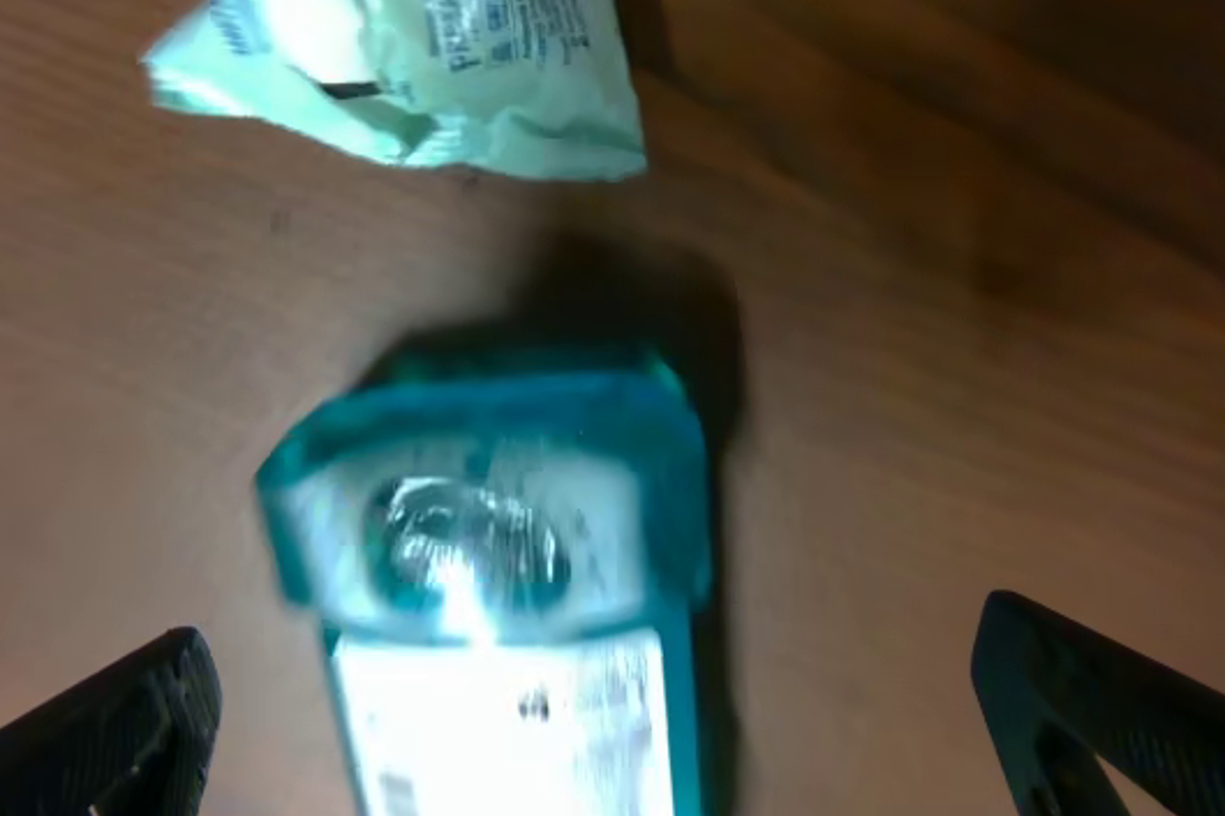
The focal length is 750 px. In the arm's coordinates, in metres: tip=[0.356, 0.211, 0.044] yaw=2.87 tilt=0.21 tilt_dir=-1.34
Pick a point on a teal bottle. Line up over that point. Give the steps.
Teal bottle: at (484, 500)
Going straight down, the gripper lands at: (585, 606)
Gap right in the picture ≈ -0.015 m
Gap up in the picture ≈ 0.017 m
Picture right, in the arm's axes = (cos(yaw), sin(yaw)) = (cos(2.87), sin(2.87)) = (-0.963, 0.268)
Picture up, in the arm's axes = (-sin(yaw), cos(yaw)) = (-0.268, -0.963)
Move = gap right · picture right + gap up · picture up = -0.015 · (-0.963, 0.268) + 0.017 · (-0.268, -0.963) = (0.010, -0.020) m
New position = tip + move = (0.356, 0.211) + (0.010, -0.020) = (0.366, 0.191) m
Length of the move = √(0.010² + (-0.020)²) = 0.022 m
Lined up before the move (within 0.02 m)? 0.022 ≥ 0.02, so no
